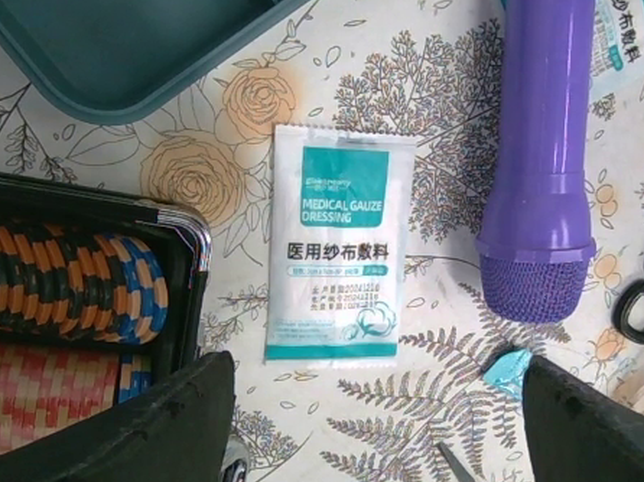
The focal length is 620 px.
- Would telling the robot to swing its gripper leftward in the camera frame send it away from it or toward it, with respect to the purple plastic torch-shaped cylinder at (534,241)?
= away from it
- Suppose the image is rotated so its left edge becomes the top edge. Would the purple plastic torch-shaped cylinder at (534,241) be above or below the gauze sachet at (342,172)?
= below
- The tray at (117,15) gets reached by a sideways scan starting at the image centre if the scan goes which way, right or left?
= left
